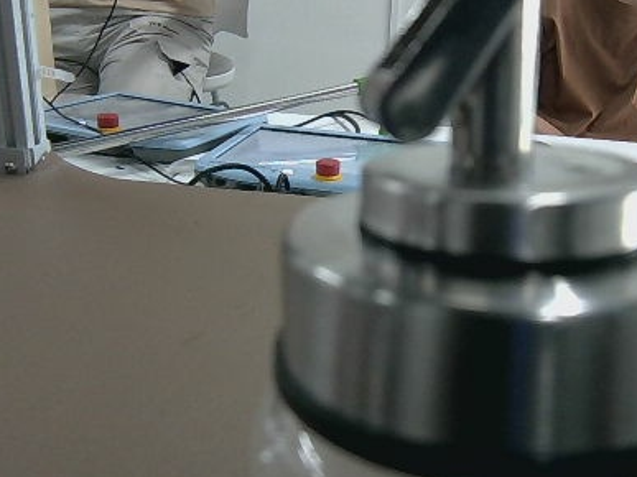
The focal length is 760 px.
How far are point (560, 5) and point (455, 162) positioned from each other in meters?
1.29

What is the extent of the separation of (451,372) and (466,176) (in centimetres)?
5.3

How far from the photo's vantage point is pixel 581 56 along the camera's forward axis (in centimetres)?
137.4

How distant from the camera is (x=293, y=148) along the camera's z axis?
1.02m

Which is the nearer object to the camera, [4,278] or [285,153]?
[4,278]

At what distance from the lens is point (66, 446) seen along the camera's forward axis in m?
0.34

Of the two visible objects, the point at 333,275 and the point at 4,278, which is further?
the point at 4,278

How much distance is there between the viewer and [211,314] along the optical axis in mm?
445

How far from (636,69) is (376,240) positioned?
4.334 feet

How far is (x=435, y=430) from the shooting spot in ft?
0.63

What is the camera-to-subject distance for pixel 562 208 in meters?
0.19

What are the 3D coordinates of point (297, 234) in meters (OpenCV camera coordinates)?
(-0.007, -0.001, 0.241)

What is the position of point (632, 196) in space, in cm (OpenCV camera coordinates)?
(8.9, -1.2, 20.7)

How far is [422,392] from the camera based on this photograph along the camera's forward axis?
18.9 centimetres

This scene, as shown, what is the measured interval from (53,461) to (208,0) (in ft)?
5.12

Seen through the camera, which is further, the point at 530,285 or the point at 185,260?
the point at 185,260

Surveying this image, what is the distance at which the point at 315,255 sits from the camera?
0.22 meters

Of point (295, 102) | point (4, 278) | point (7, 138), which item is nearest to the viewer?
point (4, 278)

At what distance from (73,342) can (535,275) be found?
0.29m

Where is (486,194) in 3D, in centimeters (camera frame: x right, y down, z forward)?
(4.3, -1.1, 19.4)

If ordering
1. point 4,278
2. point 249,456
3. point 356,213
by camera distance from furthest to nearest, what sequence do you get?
point 4,278 → point 249,456 → point 356,213

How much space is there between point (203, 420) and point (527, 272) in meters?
0.20

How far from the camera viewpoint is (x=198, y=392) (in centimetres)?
37.5
